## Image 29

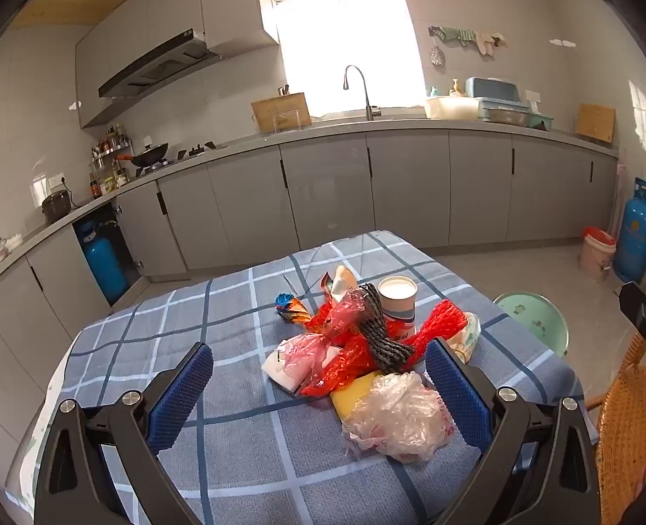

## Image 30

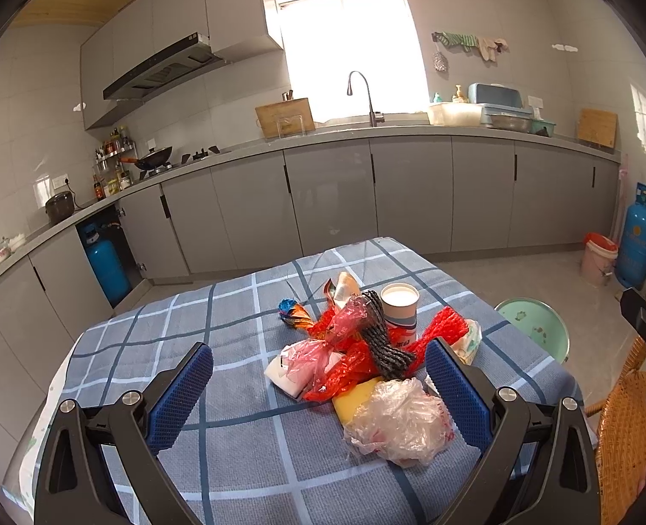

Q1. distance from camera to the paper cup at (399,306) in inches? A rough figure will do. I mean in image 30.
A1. Maybe 12 inches.

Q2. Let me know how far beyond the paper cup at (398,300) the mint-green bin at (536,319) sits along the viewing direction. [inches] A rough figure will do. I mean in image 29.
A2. Estimated 7 inches.

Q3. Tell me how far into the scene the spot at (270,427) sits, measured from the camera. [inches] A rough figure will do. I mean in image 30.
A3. The camera is 10 inches from the spot at (270,427).

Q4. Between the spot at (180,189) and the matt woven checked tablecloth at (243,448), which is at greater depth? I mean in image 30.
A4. My answer is the spot at (180,189).

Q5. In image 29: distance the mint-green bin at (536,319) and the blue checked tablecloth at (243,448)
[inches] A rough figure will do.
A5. I get 27 inches.

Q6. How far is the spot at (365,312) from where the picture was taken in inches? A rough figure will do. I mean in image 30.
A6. The camera is 11 inches from the spot at (365,312).

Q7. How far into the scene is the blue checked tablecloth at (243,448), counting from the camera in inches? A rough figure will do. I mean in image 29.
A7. Approximately 9 inches.

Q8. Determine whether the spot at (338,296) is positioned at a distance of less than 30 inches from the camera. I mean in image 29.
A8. Yep

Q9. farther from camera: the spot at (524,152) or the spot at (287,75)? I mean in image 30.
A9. I'd go with the spot at (287,75).

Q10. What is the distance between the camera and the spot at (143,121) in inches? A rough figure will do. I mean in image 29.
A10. Maybe 63 inches.

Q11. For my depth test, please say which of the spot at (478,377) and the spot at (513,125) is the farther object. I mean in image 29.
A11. The spot at (513,125) is further away.

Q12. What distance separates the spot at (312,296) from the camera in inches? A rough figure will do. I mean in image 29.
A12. It's about 19 inches away.

